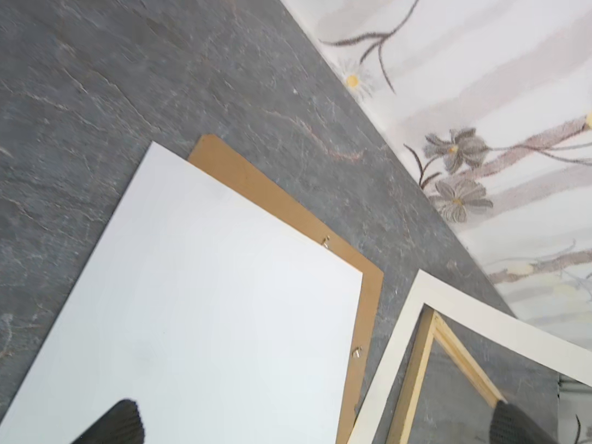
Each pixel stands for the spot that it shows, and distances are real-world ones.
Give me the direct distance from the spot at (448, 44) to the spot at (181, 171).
roughly 39.1 cm

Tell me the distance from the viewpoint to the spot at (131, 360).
30.4 cm from the camera.

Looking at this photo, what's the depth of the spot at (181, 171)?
36.3 cm from the camera.

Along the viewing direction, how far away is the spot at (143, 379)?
It's about 30.6 cm away.

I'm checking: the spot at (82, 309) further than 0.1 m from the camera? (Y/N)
Y

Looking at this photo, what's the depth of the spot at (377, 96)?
Approximately 58.6 cm.

